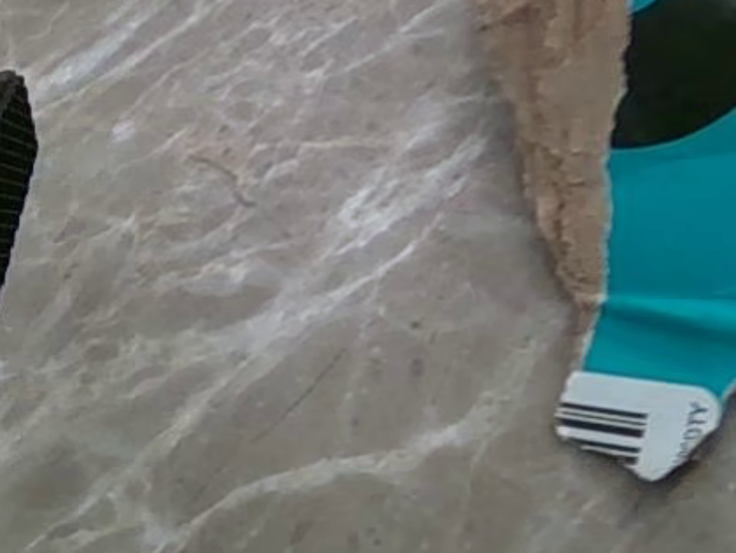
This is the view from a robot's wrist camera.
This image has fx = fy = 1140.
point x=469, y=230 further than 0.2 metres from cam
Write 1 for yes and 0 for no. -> 0
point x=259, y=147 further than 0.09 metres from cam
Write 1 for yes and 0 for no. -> 1
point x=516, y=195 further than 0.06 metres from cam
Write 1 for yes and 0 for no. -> 1
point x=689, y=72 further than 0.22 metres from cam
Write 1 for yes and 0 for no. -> 0
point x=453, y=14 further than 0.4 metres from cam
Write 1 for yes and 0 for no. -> 0
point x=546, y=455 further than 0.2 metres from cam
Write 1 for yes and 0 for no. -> 0
